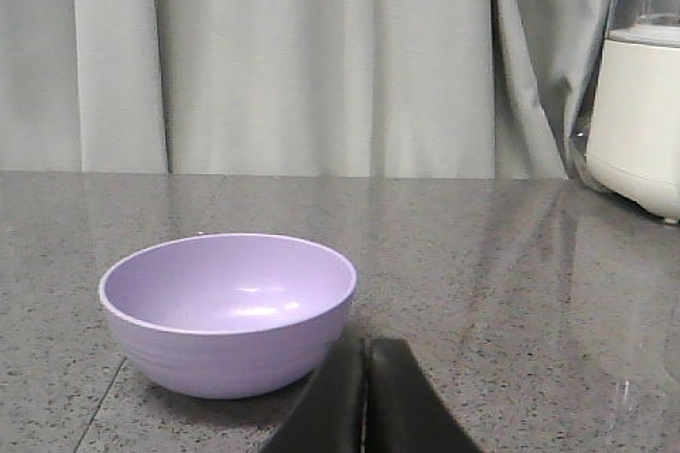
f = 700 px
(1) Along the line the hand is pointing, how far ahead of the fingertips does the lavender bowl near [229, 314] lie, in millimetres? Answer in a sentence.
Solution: The forward offset of the lavender bowl near [229, 314] from the gripper's fingertips along the tool axis is 277 mm.
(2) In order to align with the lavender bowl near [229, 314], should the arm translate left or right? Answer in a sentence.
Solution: The side of the gripper that the lavender bowl near [229, 314] is on is the left.
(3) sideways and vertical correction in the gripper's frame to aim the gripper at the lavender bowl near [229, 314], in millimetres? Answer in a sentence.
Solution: In gripper coordinates, pointing the fingers straight at the lavender bowl near [229, 314] calls for a shift of 82 mm left and 139 mm down.
